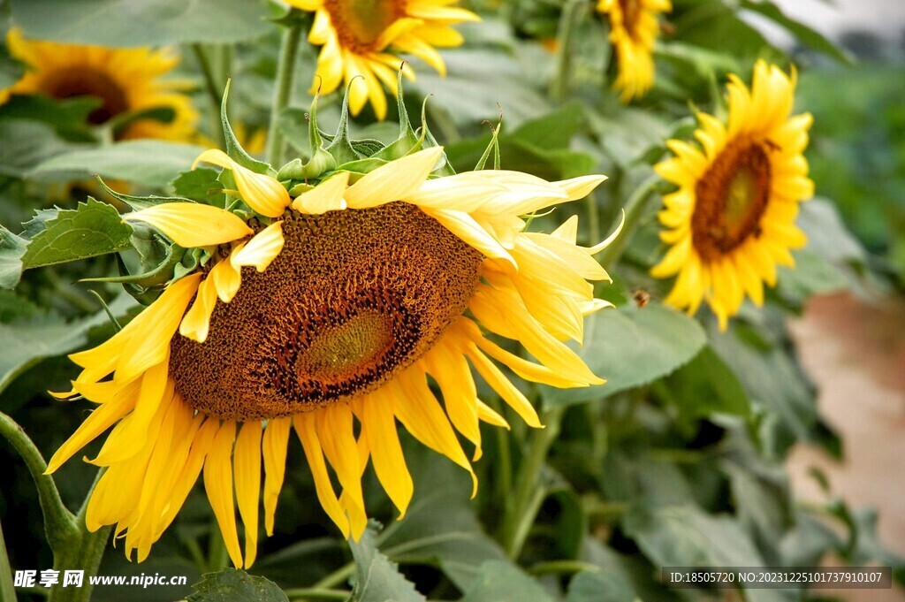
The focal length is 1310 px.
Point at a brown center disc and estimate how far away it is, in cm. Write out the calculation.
Position in the image: (328, 313)
Endpoints: (184, 395), (460, 240)
Size in the image = √((460 − 184)² + (395 − 240)²) = 317 px
Real size ≈ 13.0 cm
Distance = focal length × real size / size in the image = 1310 × 13.0 / 317 = 53.7 cm
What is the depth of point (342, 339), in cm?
55.0
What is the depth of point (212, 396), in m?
0.54
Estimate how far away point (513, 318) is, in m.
0.56
